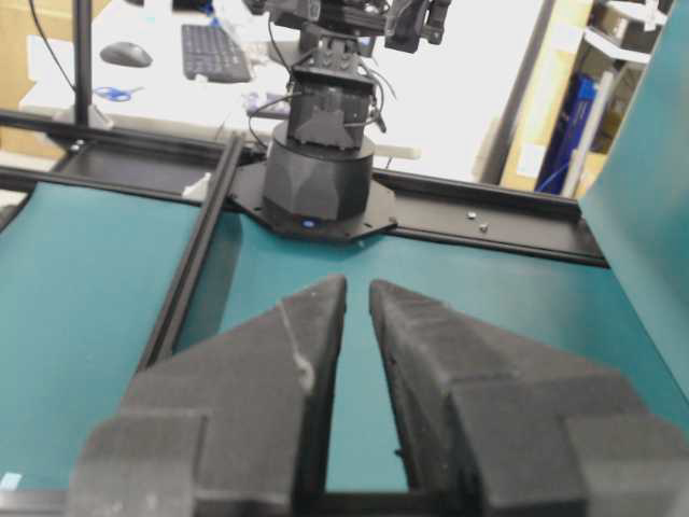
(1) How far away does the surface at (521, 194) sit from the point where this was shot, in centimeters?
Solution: 97.1 centimeters
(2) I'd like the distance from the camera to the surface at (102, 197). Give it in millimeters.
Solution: 792 millimeters
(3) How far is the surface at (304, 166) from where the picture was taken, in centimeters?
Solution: 76.1 centimeters
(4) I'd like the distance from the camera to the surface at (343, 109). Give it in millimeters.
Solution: 733 millimeters
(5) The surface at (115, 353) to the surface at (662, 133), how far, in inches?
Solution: 23.6 inches
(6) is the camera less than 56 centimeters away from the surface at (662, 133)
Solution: no
